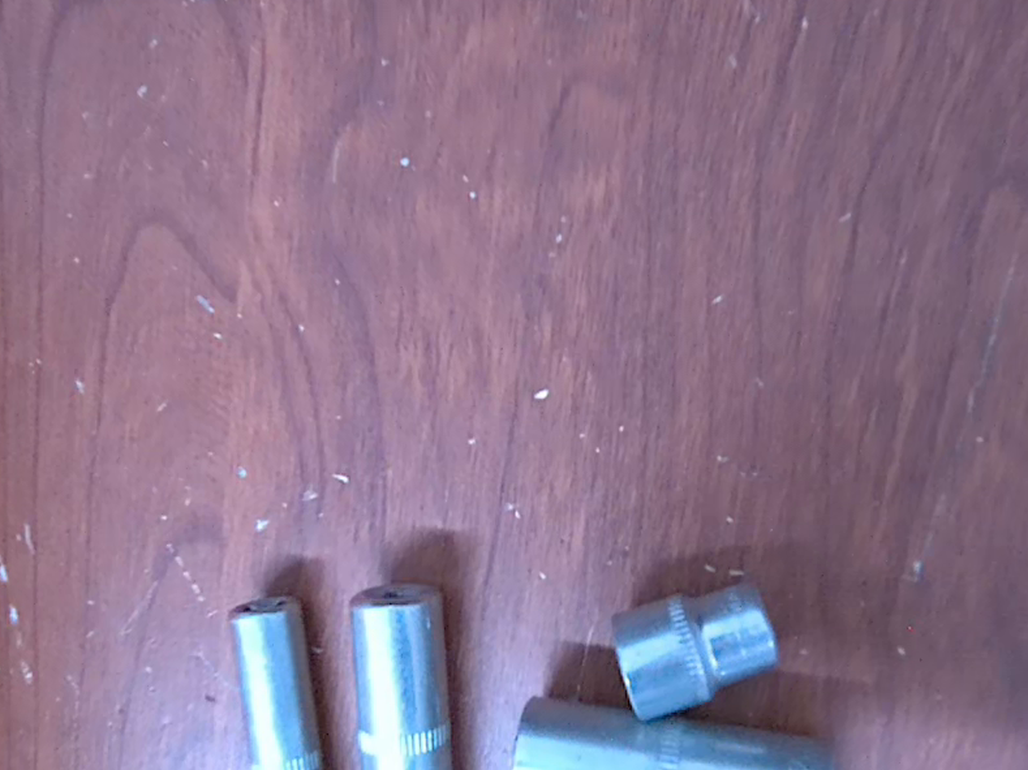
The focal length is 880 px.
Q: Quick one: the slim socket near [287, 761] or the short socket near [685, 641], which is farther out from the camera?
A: As for the short socket near [685, 641] and the slim socket near [287, 761], the farther away is the slim socket.
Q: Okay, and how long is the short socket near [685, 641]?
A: Along its longest axis, the short socket near [685, 641] measures 0.022 m.
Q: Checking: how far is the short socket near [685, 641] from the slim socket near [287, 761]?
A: distance from the short socket near [685, 641] to the slim socket near [287, 761] is roughly 0.071 m
